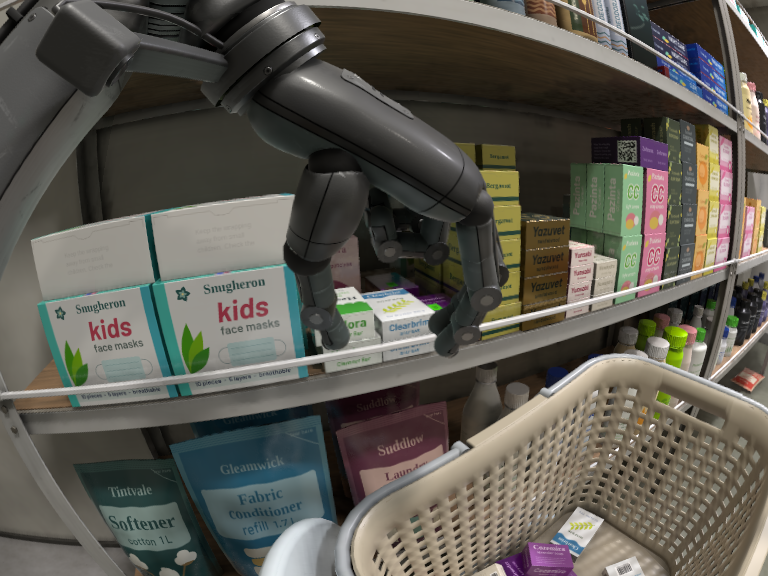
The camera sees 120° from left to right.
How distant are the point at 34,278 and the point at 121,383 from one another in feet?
1.96

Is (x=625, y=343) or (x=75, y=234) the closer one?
(x=75, y=234)

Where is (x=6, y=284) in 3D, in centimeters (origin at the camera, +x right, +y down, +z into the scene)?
(-87.2, -0.8, 52.7)

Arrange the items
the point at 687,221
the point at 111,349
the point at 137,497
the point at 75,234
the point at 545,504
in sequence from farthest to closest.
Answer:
the point at 687,221 > the point at 545,504 > the point at 137,497 > the point at 111,349 > the point at 75,234

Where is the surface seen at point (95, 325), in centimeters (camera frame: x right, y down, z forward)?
(-28.1, 3.7, 28.0)

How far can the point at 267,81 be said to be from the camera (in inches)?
5.23

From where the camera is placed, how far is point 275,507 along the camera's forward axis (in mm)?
424

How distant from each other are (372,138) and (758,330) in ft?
6.61

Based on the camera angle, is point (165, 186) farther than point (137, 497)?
Yes

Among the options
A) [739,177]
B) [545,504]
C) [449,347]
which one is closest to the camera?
[449,347]

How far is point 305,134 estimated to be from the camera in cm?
14.2

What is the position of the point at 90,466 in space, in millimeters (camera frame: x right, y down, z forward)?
(-420, 256, 363)

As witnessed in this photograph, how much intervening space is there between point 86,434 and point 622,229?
1.24 metres

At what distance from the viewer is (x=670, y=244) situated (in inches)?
21.37

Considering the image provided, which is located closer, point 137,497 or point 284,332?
point 284,332

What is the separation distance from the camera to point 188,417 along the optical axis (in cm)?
33.4

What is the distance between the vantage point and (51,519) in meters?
0.67

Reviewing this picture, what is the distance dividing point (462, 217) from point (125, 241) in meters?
0.30

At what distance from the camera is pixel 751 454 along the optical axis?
0.29 meters

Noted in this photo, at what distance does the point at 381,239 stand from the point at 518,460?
0.38 metres

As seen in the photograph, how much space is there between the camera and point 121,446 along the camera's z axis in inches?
28.22

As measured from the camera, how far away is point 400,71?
563 mm

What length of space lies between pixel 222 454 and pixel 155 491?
127 millimetres
